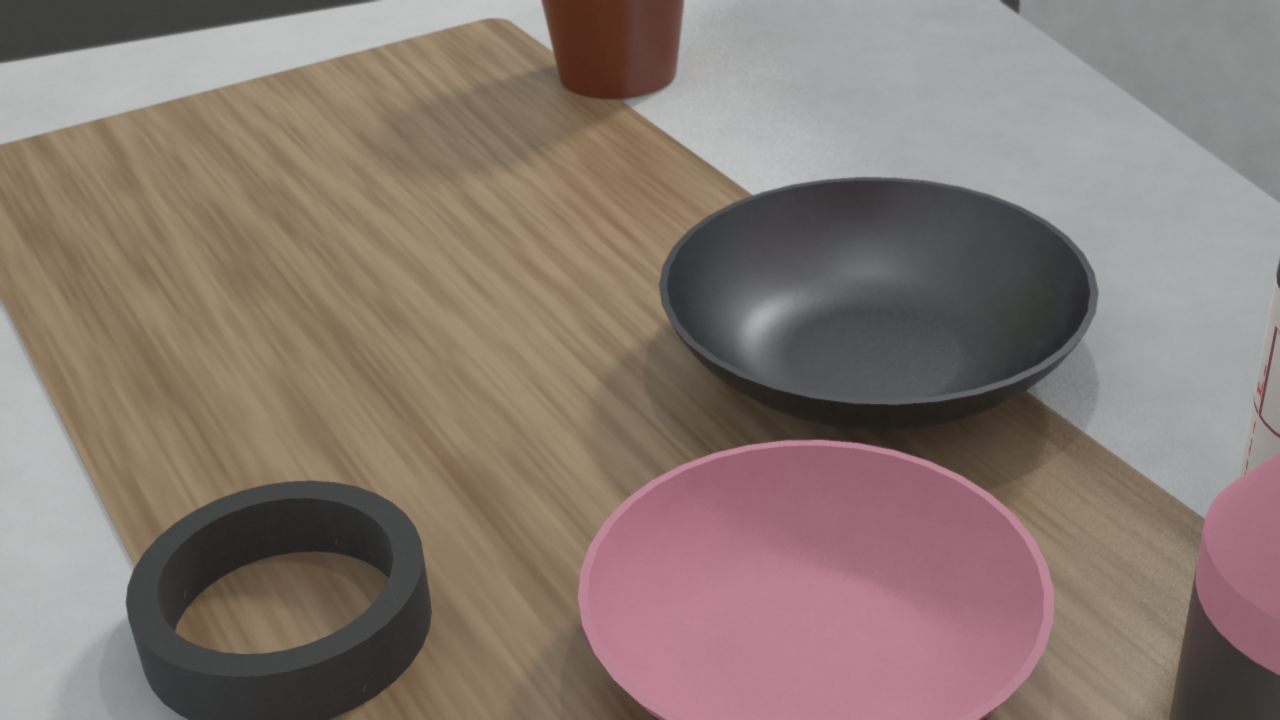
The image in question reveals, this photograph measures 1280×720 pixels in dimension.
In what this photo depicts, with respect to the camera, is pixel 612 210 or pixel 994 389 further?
pixel 612 210

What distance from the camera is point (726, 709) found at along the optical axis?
512 millimetres

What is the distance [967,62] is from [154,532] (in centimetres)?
51.3

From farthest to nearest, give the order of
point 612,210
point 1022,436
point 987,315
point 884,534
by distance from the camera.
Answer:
point 612,210 → point 987,315 → point 1022,436 → point 884,534

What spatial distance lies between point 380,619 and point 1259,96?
2.109ft

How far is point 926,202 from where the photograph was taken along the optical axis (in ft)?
2.329

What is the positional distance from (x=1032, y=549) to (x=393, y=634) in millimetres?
202

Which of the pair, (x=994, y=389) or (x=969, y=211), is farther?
(x=969, y=211)

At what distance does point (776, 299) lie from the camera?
2.289 feet

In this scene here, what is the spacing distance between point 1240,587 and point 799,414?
22.8 centimetres

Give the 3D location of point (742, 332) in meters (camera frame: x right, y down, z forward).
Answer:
(0.041, -0.011, 0.677)

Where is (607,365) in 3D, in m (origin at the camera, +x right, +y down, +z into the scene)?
(-0.013, 0.002, 0.678)

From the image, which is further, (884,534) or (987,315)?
(987,315)

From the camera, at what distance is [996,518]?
0.541m

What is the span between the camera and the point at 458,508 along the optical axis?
60.6 cm

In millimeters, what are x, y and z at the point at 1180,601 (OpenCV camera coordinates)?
(176, 79, 547)

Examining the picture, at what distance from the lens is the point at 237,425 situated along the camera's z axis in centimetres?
65.6

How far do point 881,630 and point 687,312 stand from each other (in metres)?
0.172

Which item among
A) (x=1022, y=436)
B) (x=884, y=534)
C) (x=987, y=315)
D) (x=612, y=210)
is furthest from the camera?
(x=612, y=210)

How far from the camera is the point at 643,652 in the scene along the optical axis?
52.2cm

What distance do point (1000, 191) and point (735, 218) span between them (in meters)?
0.154

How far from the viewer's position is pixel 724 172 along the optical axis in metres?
0.814

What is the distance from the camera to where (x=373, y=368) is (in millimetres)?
684
